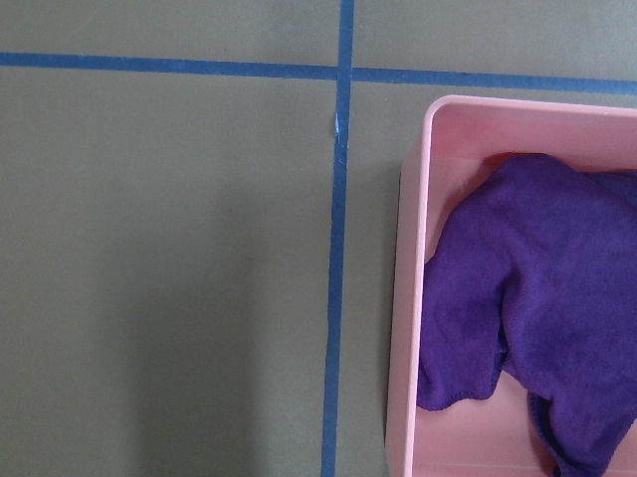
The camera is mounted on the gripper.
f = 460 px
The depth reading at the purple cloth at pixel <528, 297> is 304 millimeters.
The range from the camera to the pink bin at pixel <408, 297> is 259 millimeters.
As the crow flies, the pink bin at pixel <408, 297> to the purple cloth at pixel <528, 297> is 99 millimeters.
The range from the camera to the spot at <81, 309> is 332 millimeters.
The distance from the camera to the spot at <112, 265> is 333 millimeters.
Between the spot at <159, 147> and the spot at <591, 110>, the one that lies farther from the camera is the spot at <159, 147>.
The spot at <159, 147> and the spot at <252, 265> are 109 millimeters apart.
